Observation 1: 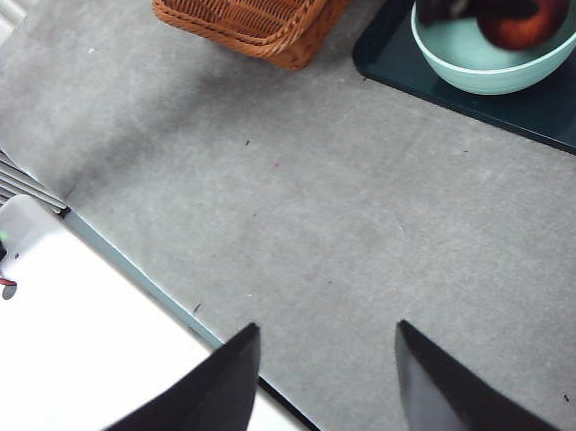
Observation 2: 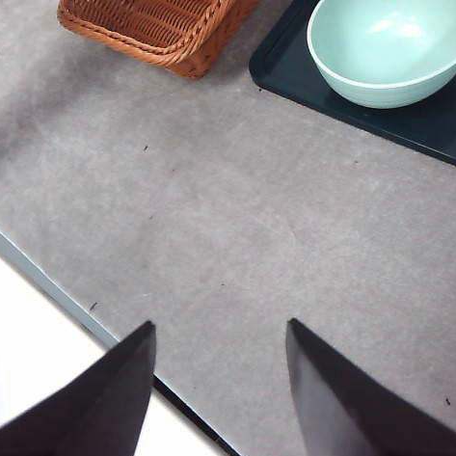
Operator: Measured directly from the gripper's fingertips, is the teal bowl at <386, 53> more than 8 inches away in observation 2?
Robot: yes
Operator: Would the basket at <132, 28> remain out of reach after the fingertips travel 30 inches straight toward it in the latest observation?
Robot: no
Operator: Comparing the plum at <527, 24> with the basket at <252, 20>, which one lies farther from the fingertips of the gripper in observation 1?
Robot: the basket
